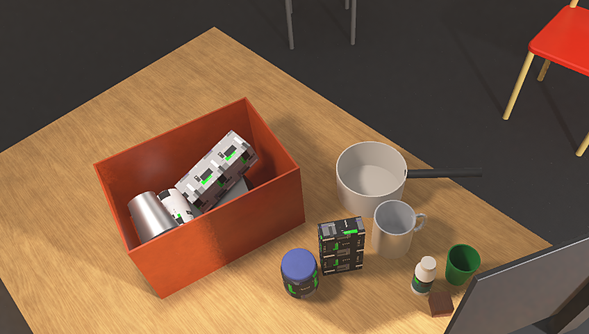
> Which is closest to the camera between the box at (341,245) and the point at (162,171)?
box at (341,245)
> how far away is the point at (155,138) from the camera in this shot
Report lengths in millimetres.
1073
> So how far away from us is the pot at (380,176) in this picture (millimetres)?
1225
